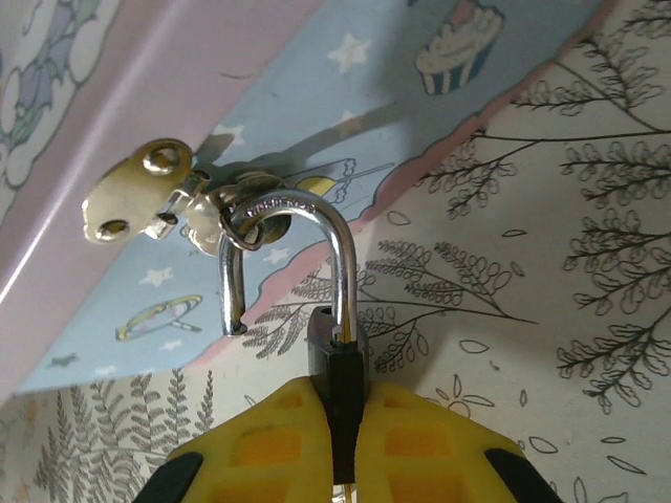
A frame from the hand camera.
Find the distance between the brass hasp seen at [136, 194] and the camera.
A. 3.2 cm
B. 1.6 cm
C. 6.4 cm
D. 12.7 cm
C

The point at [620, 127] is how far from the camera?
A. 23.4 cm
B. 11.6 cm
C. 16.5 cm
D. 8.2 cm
D

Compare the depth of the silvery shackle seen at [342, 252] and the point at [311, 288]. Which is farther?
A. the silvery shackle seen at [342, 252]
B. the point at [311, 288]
B

